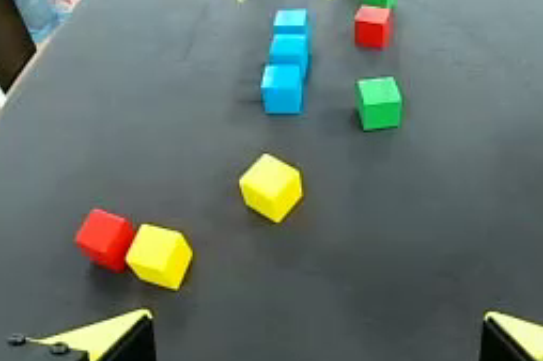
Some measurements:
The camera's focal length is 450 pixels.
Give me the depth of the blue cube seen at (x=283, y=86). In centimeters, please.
37 centimeters
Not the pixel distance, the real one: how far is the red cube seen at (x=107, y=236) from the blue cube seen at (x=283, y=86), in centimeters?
18 centimeters
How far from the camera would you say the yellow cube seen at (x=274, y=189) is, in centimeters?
30 centimeters
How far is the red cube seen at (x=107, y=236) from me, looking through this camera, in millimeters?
284 millimeters
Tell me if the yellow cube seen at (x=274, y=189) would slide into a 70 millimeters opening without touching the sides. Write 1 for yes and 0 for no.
1
